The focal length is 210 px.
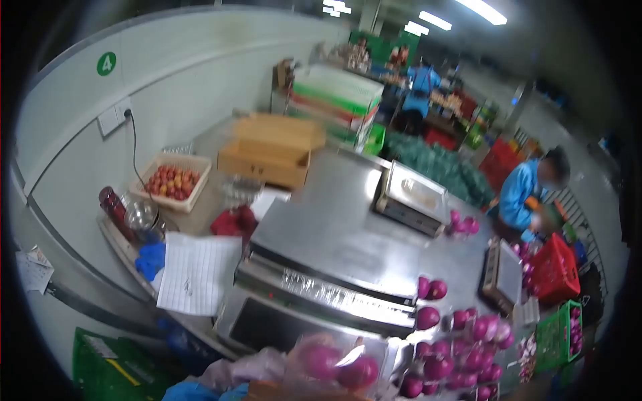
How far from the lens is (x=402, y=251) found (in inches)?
23.24

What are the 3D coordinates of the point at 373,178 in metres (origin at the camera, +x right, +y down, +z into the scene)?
(0.273, -0.095, 1.090)

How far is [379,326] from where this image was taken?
439mm

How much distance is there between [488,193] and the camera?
2.115 meters

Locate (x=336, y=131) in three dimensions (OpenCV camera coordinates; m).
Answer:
(0.097, -0.461, 1.410)

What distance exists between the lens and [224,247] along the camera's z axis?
617mm

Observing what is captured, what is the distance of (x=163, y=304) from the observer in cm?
41.2

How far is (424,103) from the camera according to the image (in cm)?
293.9

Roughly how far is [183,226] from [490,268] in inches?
54.12

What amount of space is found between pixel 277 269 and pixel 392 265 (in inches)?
12.64

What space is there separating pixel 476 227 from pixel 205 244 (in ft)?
4.238

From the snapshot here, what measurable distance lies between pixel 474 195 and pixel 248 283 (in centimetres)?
244.7

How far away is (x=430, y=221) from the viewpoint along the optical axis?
2.694 feet

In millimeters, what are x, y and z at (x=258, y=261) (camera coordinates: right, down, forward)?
(-162, 164, 480)

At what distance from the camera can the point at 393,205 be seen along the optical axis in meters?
0.837

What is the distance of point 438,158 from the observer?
7.204 feet

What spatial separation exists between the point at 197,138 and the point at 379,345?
125.9cm

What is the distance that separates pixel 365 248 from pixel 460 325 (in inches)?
19.43
